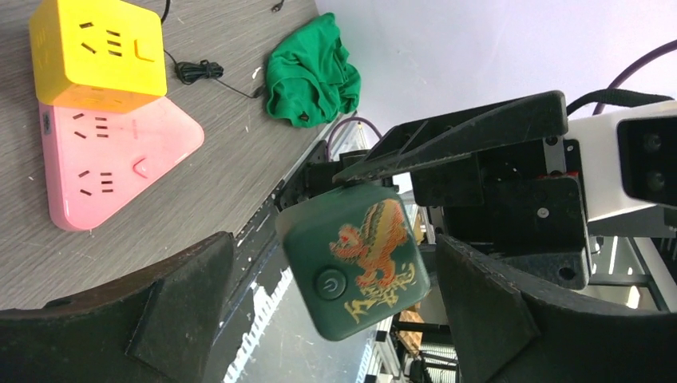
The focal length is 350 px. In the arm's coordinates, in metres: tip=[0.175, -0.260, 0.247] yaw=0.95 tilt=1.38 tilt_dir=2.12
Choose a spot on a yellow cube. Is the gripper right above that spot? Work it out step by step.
Yellow cube: pixel (97, 48)
Going straight down, the gripper lands at: (332, 234)
Offset right in the image ≈ -0.038 m
Offset up in the image ≈ 0.117 m
Image right, in the arm's axes = (cos(yaw), sin(yaw)) = (cos(0.95), sin(0.95)) = (0.582, 0.813)
Image up, in the arm's axes = (-sin(yaw), cos(yaw)) = (-0.813, 0.582)
Move = offset right × image right + offset up × image up = -0.038 × (0.582, 0.813) + 0.117 × (-0.813, 0.582) = (-0.117, 0.037) m
Goal = tip + move = (0.175, -0.260) + (-0.117, 0.037) = (0.058, -0.223) m
Length of the move = √((-0.117)² + 0.037²) = 0.123 m
Lined up (within 0.02 m)? 0.123 ≥ 0.02, so no
